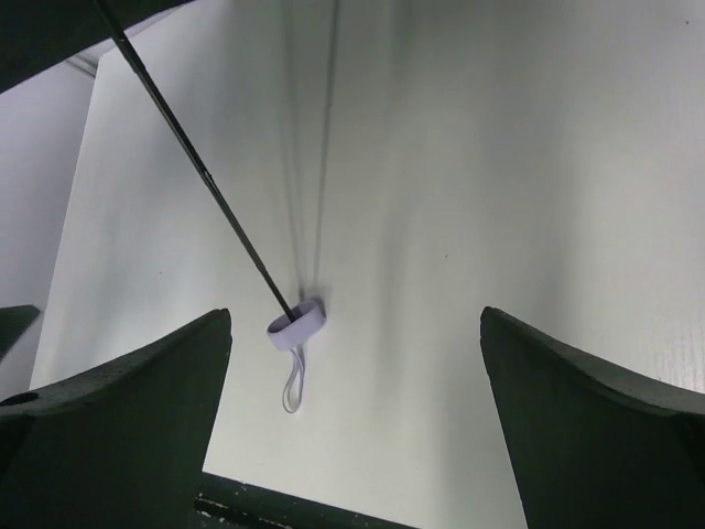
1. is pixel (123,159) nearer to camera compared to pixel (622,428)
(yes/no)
no
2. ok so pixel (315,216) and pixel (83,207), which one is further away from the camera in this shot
pixel (83,207)
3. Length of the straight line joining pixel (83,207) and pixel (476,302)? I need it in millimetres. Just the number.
704
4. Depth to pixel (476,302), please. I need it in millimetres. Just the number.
365
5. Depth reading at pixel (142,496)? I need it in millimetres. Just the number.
88
